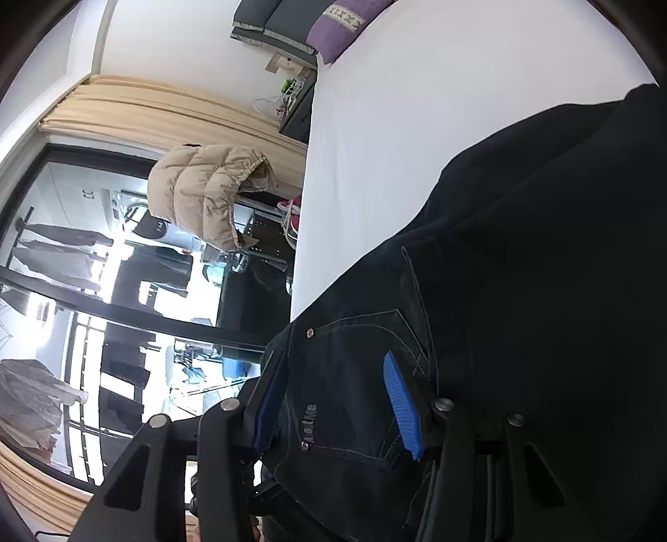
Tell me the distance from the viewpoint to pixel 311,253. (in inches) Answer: 15.4
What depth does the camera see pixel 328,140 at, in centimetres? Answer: 46.9
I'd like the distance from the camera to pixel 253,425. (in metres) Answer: 0.071
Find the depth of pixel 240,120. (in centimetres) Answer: 143.0
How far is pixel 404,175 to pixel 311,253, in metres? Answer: 0.194
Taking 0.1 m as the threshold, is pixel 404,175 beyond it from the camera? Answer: Yes.
